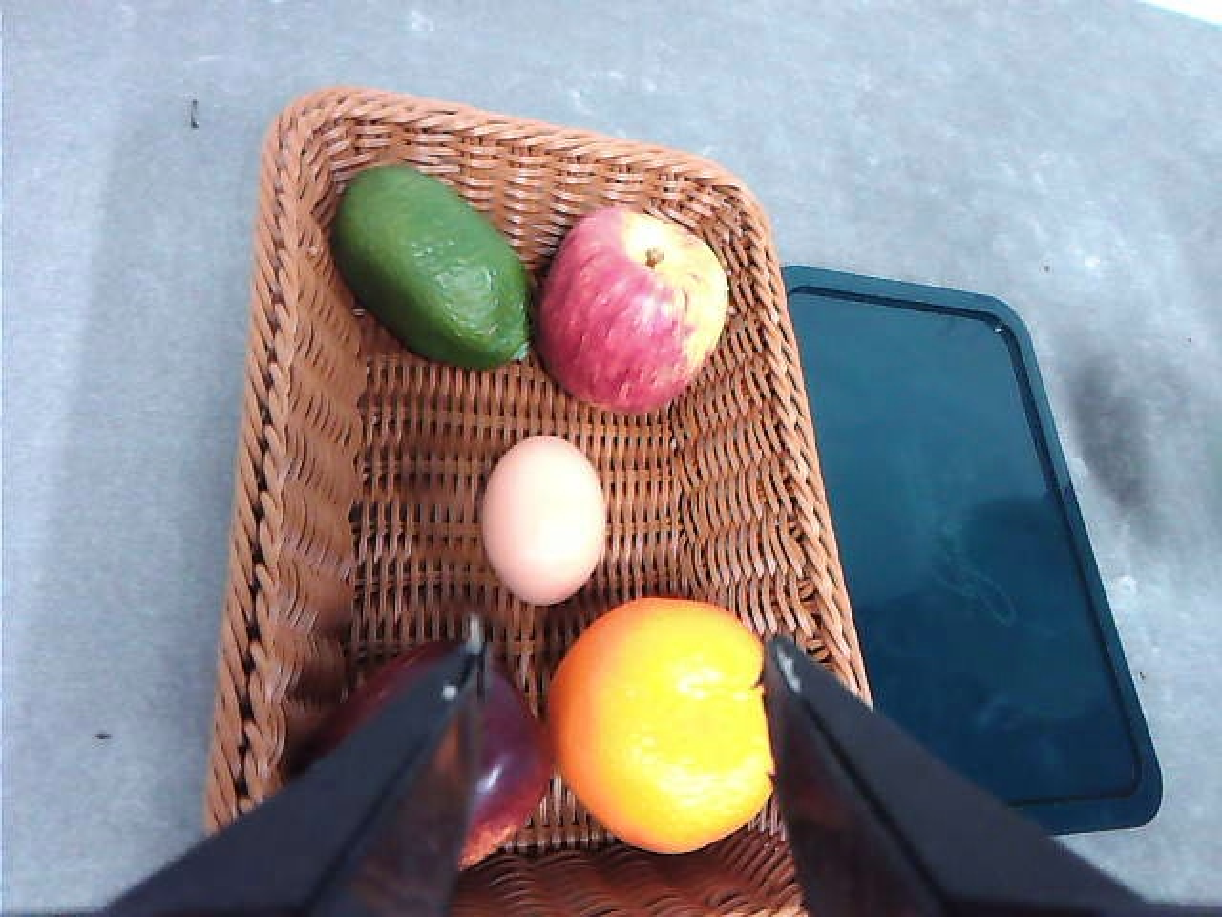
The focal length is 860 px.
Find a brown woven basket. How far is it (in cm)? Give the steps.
Location: (371, 444)
Edges: (238, 465), (797, 352)
Size in pixels = √((797 - 238)² + (465 - 352)²) = 570 px
Physical size ≈ 20.5 cm
Distance from the camera = focal length × physical size / size in pixels = 860 × 20.5 / 570 = 30.9 cm
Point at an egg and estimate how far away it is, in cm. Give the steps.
Location: (545, 507)
Edges: (544, 436), (544, 604)
Size in pixels = 604 - 436 = 168 px
Physical size ≈ 5.9 cm
Distance from the camera = focal length × physical size / size in pixels = 860 × 5.9 / 168 = 30.2 cm
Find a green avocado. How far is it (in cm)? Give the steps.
Location: (422, 258)
Edges: (346, 190), (524, 354)
Size in pixels = √((524 - 346)² + (354 - 190)²) = 242 px
Physical size ≈ 8.4 cm
Distance from the camera = focal length × physical size / size in pixels = 860 × 8.4 / 242 = 29.9 cm
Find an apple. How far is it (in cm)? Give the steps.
Location: (631, 319)
Edges: (600, 406), (662, 219)
Size in pixels = √((662 - 600)² + (406 - 219)²) = 197 px
Physical size ≈ 7.5 cm
Distance from the camera = focal length × physical size / size in pixels = 860 × 7.5 / 197 = 32.7 cm
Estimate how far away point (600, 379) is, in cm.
32.4
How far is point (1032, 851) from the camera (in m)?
0.075
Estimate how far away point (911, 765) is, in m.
0.090
